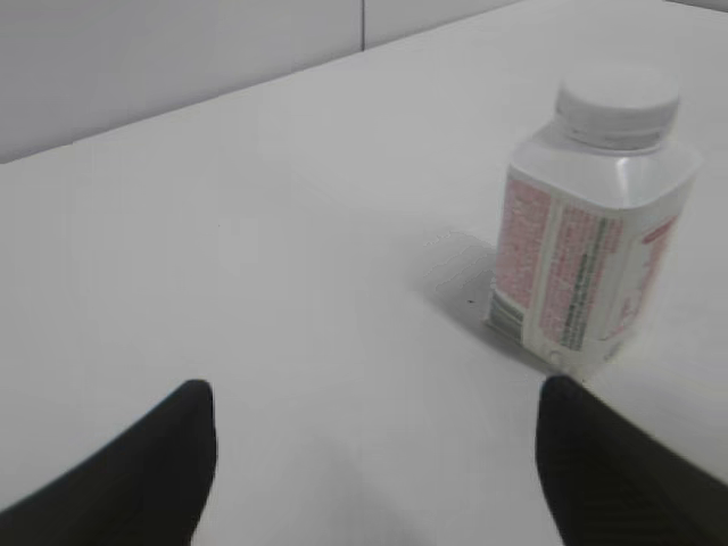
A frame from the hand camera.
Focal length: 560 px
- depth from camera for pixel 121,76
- About 446 mm.
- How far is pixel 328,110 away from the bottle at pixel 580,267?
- About 294 mm.
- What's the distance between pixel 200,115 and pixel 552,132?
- About 305 mm.
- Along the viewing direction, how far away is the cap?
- About 182 mm.
